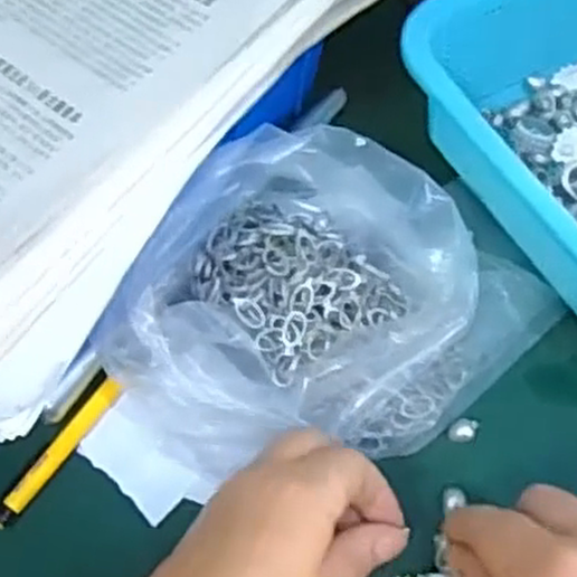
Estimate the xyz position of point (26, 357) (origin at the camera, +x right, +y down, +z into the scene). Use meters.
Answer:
(-0.091, 0.024, 0.284)

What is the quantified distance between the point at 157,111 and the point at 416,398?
0.570 feet

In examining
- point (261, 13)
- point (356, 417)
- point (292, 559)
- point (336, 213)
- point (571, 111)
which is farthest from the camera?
point (571, 111)

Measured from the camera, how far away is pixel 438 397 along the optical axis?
0.391m

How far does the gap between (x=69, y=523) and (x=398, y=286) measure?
0.597 ft

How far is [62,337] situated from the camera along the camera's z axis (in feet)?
0.950

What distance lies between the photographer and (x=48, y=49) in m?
0.338

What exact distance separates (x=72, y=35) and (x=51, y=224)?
92 mm

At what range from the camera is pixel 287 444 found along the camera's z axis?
1.095 feet

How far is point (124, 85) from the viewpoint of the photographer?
326 millimetres

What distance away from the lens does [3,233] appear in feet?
0.958

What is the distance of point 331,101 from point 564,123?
122 millimetres

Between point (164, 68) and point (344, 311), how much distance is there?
131 mm

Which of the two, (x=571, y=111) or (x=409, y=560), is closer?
(x=409, y=560)

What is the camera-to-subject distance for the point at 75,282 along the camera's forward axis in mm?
294

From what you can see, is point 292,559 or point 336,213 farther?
point 336,213

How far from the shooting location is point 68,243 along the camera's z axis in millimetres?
296

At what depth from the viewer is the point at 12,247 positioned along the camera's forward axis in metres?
0.290

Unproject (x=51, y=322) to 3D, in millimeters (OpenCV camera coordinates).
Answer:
(-83, 12, 289)

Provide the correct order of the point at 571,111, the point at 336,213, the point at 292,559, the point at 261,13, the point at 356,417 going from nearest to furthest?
the point at 292,559, the point at 261,13, the point at 356,417, the point at 336,213, the point at 571,111

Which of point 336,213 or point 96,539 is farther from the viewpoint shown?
point 336,213

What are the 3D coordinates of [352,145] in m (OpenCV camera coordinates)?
(0.028, -0.064, 0.389)

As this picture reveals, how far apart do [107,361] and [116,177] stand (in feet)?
0.268
